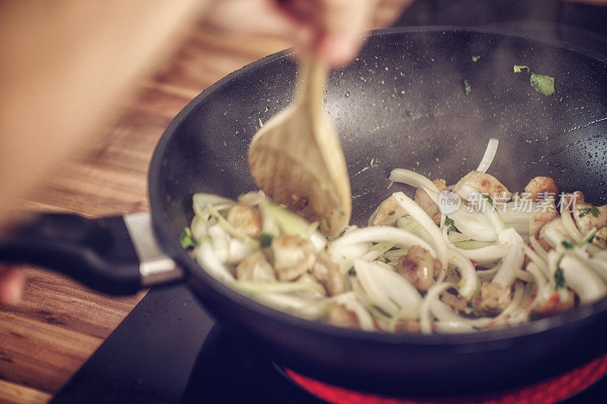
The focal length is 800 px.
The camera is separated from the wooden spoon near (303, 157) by 487 millimeters.
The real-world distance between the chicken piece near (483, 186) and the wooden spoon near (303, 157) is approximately 158 millimeters.
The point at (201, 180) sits 530 millimeters from the camera.
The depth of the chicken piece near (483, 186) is 577 millimeters.
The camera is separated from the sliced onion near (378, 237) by 542 millimeters.
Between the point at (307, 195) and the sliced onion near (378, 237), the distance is 65 millimeters.
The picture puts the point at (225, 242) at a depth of 502 millimeters.
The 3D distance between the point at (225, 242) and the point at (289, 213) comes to 47 millimeters.
